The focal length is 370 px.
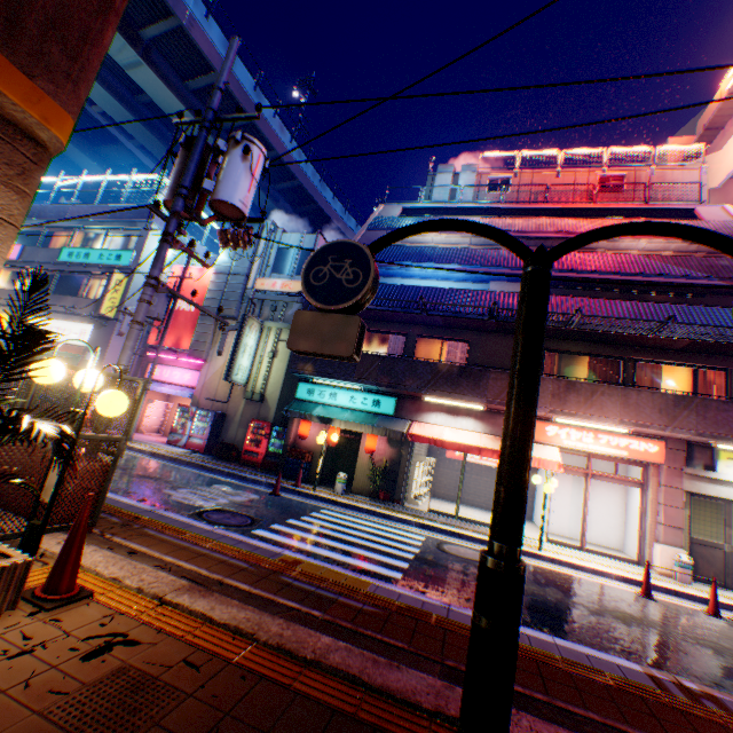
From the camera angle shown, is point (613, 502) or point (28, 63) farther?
point (613, 502)

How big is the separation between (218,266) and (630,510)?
74.1 feet

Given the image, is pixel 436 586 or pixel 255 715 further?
pixel 436 586

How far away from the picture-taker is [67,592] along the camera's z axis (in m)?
3.10

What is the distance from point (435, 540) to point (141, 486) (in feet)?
26.3

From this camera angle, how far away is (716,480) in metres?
11.2

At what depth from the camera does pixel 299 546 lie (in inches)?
285

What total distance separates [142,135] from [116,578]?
1508 inches

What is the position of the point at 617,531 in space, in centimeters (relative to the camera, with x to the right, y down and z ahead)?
(987, 650, 1439)

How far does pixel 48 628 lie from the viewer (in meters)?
2.78

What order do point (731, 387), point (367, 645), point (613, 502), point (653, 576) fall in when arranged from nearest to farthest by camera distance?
point (367, 645), point (653, 576), point (731, 387), point (613, 502)

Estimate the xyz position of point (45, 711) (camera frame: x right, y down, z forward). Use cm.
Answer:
(-182, 196, 208)

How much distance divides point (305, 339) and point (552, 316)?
460 inches

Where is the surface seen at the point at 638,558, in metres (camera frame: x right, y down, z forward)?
(8.78, 6.20, 11.84)

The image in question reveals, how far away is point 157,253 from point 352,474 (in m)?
14.0

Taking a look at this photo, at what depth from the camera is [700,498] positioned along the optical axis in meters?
13.7

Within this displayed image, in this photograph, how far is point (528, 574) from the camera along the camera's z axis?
28.7 ft

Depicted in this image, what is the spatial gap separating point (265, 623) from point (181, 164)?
28.6 ft

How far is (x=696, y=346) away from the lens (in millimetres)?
12133

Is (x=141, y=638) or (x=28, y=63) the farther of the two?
(x=28, y=63)

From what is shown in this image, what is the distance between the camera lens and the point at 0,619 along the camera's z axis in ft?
9.00

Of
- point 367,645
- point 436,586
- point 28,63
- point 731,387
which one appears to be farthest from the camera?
point 731,387

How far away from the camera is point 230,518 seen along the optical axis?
27.0 feet
